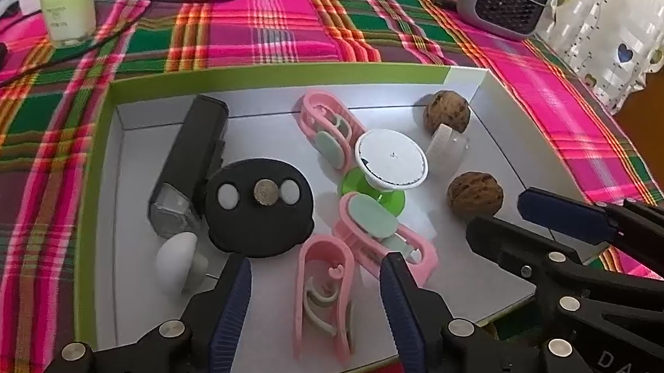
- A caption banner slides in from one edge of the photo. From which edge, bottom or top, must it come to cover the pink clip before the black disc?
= bottom
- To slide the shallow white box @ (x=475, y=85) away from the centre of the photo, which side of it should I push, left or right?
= left
